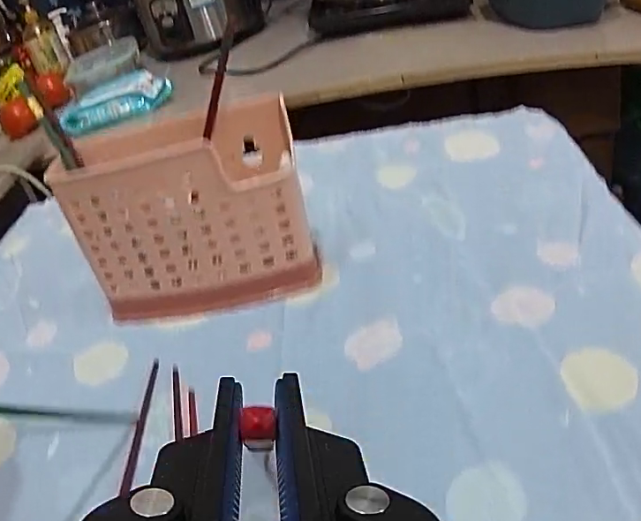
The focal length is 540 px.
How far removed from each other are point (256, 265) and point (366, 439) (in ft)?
0.554

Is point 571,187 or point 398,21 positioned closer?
point 571,187

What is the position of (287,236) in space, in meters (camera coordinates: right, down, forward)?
(-0.025, -0.019, 0.419)

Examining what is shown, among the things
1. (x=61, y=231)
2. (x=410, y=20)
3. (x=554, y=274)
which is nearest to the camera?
(x=554, y=274)

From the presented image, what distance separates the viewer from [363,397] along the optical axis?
345mm

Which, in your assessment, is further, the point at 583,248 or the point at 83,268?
the point at 83,268

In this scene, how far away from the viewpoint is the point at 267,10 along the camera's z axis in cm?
116.2

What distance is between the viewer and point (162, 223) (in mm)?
396

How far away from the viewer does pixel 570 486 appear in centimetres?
26.7

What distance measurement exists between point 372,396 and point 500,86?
62.1 centimetres

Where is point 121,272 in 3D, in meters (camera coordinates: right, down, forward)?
(-0.161, 0.010, 0.424)

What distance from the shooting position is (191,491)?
0.080 meters

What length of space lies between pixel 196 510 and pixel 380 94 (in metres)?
0.734

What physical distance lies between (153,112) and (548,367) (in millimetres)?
691

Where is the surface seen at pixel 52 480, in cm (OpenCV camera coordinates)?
(-18.5, 15.7, 33.0)

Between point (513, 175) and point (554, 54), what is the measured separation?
29.2cm

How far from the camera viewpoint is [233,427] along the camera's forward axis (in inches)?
3.94

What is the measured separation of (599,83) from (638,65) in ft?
0.367

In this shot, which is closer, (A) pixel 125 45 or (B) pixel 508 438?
(B) pixel 508 438

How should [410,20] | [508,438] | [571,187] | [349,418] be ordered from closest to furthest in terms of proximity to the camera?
[508,438] < [349,418] < [571,187] < [410,20]

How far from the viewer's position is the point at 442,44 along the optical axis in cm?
76.4

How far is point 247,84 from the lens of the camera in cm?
78.9

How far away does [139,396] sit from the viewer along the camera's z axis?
37.9cm
